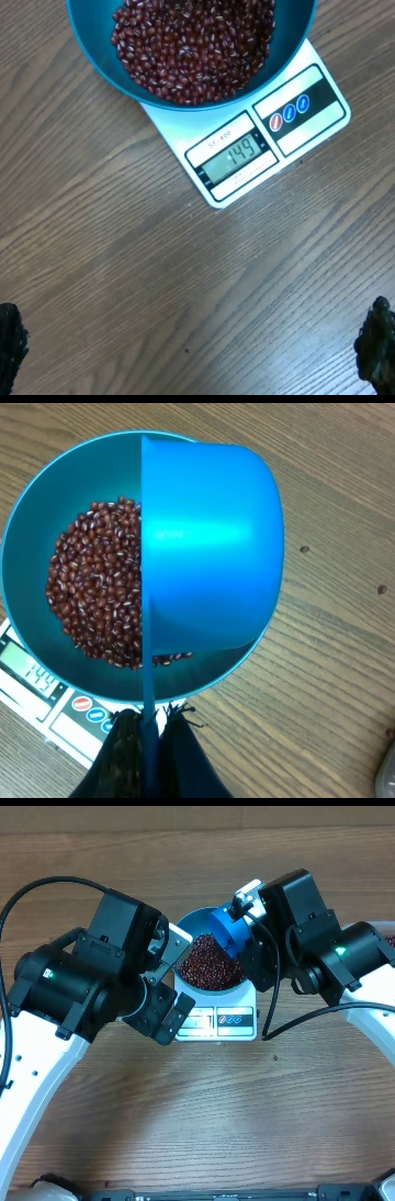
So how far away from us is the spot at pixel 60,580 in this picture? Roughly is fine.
0.25 m
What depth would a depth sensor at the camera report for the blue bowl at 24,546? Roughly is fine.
0.22 m
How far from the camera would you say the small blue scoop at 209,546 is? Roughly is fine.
0.10 m
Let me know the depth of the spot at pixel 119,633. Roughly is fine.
0.24 m
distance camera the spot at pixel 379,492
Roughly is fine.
0.35 m
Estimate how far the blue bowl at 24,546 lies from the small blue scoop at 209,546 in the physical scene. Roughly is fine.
0.17 m
